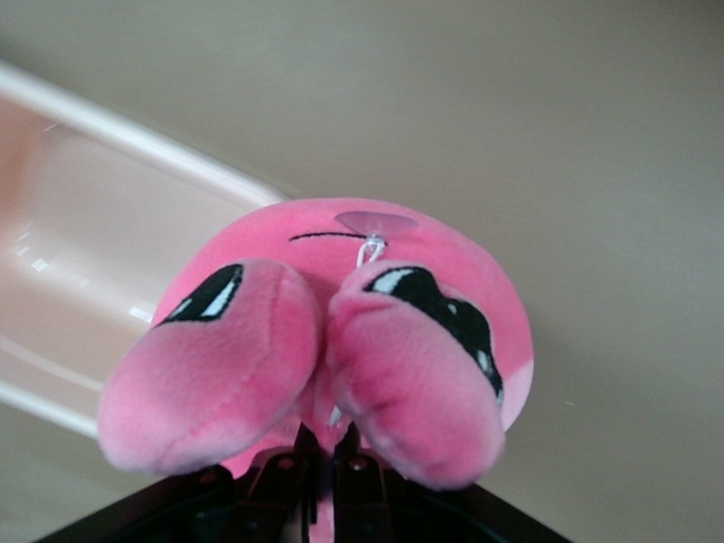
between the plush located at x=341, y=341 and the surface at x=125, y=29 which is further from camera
the surface at x=125, y=29
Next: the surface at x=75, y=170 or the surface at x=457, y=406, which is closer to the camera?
the surface at x=457, y=406
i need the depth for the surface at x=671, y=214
16.7 in
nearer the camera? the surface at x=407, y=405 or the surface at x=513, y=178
the surface at x=407, y=405
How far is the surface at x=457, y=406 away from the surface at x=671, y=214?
17.2 in
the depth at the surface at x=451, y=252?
6.7 in
